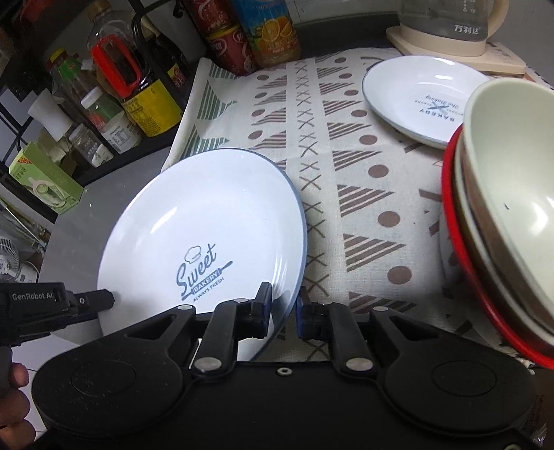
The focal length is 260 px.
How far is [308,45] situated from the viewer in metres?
0.360

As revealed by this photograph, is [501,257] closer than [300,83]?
Yes

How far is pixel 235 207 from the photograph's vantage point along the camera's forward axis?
0.196m

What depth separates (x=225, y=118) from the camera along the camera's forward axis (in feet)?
1.065

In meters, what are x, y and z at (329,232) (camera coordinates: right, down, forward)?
(0.035, 0.003, 0.199)

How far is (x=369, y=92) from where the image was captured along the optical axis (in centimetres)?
22.6

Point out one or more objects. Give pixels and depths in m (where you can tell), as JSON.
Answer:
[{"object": "smaller white plate", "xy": [419, 100], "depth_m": 0.238}, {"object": "patterned cloth", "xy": [332, 162], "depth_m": 0.231}, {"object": "glass kettle", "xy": [450, 24]}]

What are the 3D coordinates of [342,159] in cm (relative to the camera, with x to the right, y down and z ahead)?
(5.4, -6.5, 22.9)

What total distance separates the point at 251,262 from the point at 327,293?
5.8cm

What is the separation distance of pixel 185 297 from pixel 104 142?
394 millimetres

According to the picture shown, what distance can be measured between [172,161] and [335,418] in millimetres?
307

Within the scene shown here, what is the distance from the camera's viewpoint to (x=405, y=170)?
0.672ft

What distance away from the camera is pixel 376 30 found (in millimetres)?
332

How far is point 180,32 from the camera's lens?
1.053 ft

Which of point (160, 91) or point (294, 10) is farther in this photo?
point (294, 10)

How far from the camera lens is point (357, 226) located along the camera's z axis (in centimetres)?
19.5

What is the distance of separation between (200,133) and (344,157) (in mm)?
199
